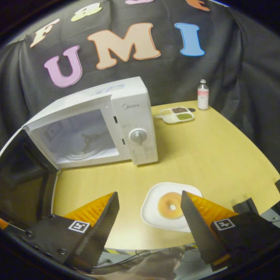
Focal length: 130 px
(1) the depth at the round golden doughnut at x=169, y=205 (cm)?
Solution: 26.6 centimetres.
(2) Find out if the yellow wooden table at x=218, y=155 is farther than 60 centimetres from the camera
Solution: No.
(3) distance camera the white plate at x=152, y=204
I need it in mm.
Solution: 278 millimetres.
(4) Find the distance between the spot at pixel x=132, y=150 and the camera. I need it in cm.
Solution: 35.2 centimetres.
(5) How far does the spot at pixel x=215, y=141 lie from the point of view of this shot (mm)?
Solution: 409 millimetres.
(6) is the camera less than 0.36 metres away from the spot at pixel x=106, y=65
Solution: No.
